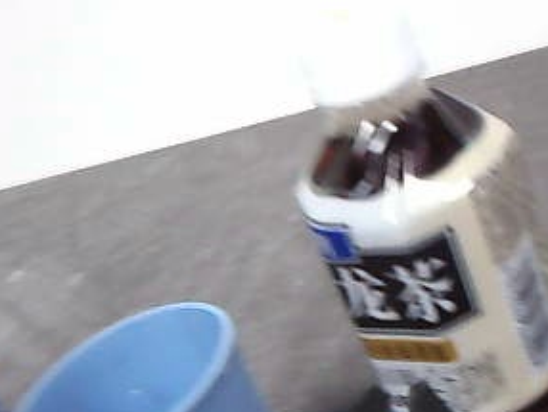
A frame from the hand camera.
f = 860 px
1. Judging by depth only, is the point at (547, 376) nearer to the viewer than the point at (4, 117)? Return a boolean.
True
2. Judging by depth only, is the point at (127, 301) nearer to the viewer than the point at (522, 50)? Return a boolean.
True
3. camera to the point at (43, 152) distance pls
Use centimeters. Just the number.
89.7
